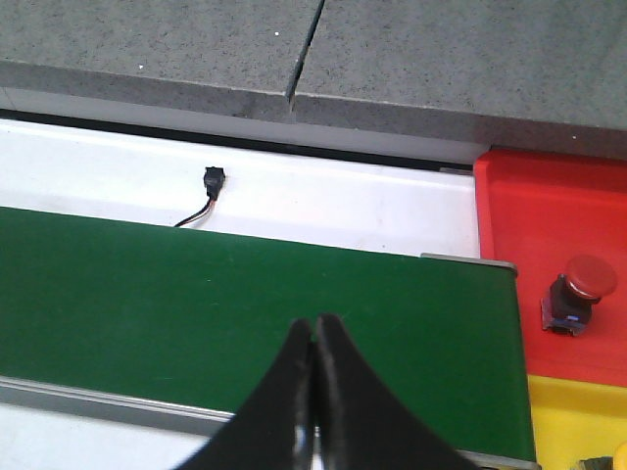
do i go right to grab the red button at (x=593, y=278)?
A. Yes
B. No
Answer: A.
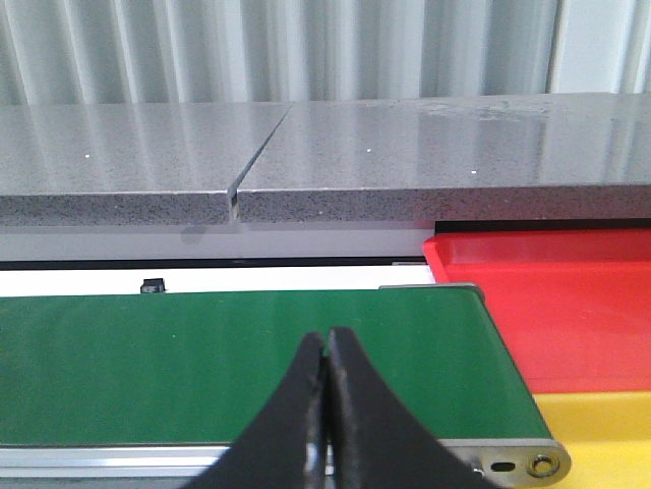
do i go right to grab the red tray at (x=568, y=292)?
A. No
B. Yes
Answer: B.
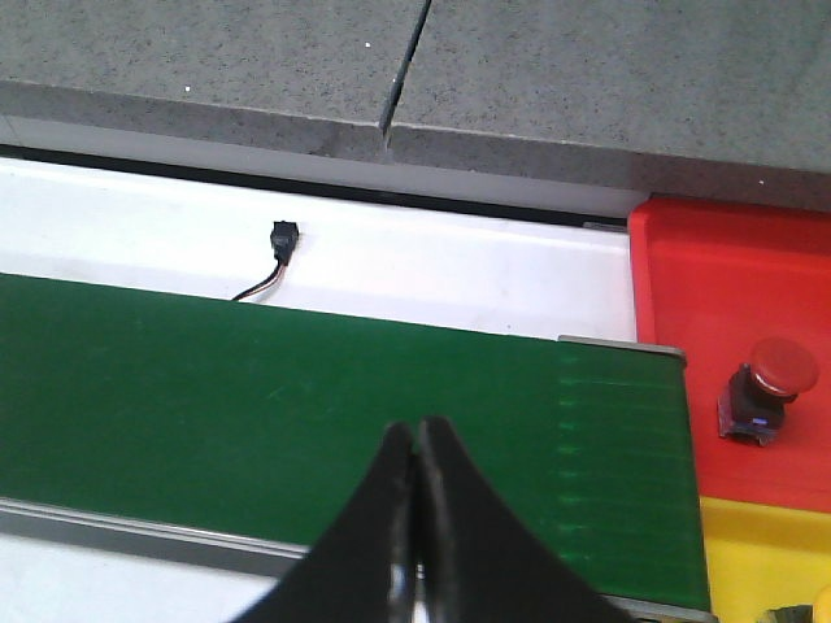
do i go right to grab the red button at (x=783, y=366)?
A. Yes
B. No
Answer: A.
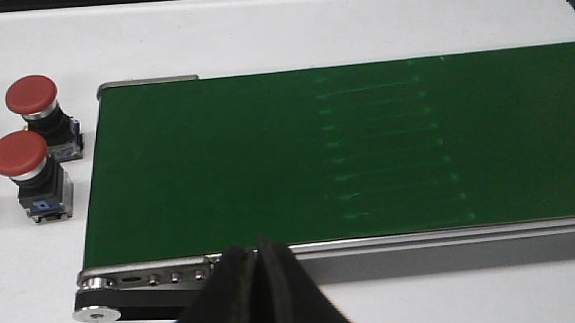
do i go right to grab the green conveyor belt at (x=430, y=143)?
A. Yes
B. No
Answer: A.
